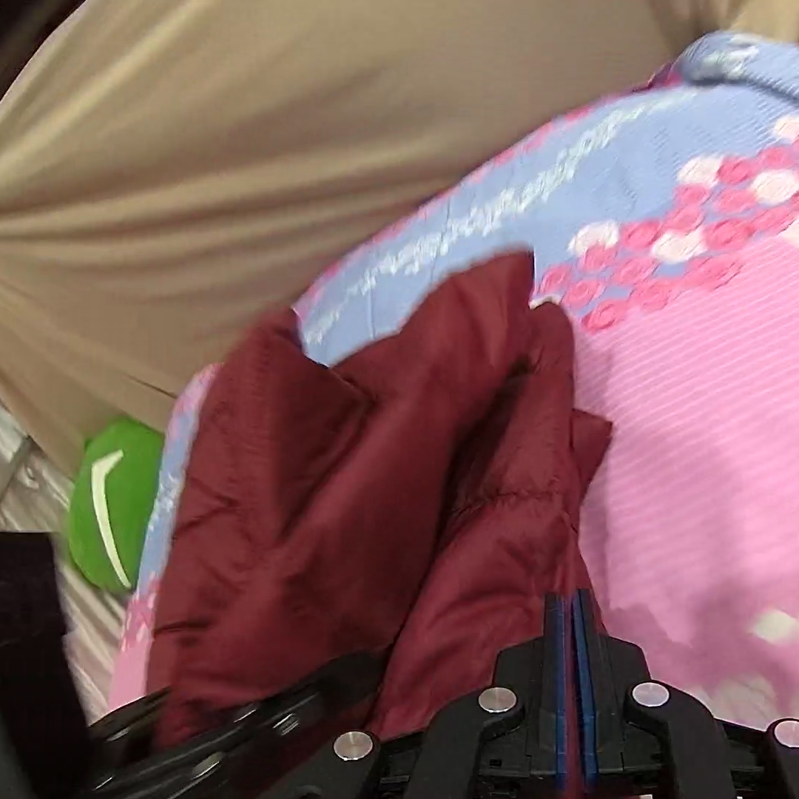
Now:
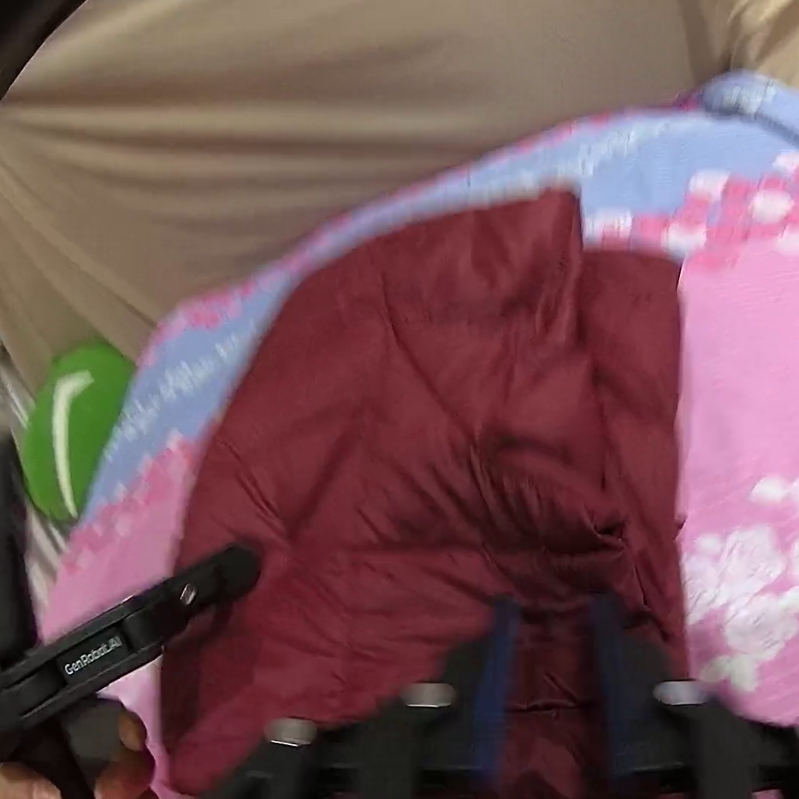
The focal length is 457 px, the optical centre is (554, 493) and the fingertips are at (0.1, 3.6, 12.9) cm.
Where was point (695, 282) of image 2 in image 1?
[695, 305]
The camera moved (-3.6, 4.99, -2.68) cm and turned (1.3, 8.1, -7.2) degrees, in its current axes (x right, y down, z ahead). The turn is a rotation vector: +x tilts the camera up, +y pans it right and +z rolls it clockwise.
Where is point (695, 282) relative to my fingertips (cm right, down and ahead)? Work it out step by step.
Match in image 1: (695, 305)
Lens distortion: too large to triangulate
Depth ≈ 27.8 cm
Right of the camera ≈ 9.6 cm
Down from the camera ≈ -14.4 cm
Offset = (right, down, depth) - fingertips = (9.6, -14.4, 27.8) - (0.1, 3.6, 12.9) = (9.5, -18.0, 14.9) cm
Is that point where the fingertips would close? no
